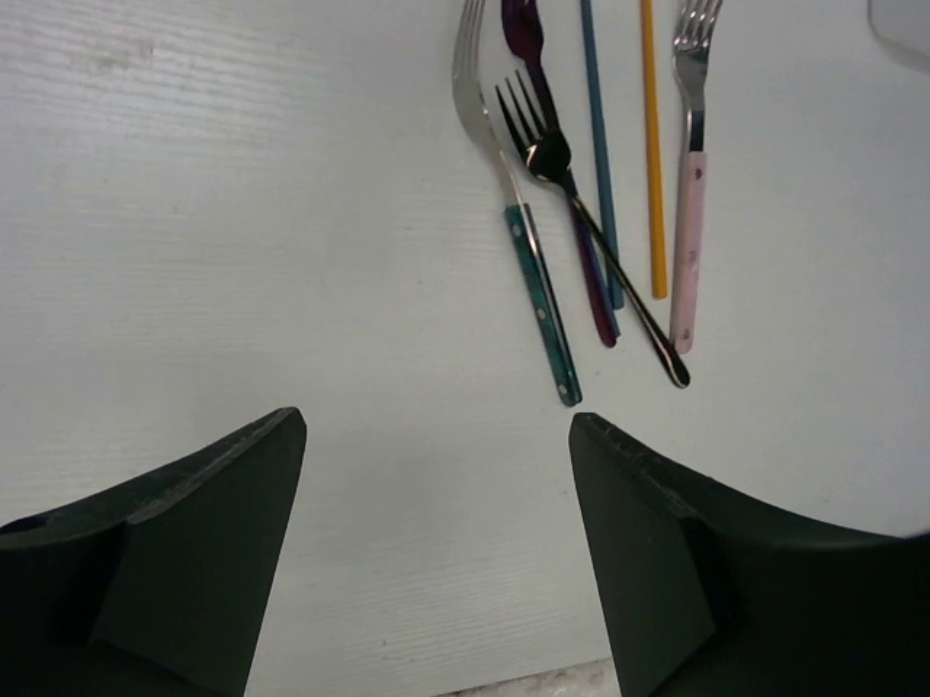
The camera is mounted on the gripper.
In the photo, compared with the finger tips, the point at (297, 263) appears higher.
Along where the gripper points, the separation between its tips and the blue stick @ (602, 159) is 190 millimeters.
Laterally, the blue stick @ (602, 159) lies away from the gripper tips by 80 millimeters right.
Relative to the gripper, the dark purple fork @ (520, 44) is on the right.
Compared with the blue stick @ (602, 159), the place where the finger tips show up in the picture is lower.
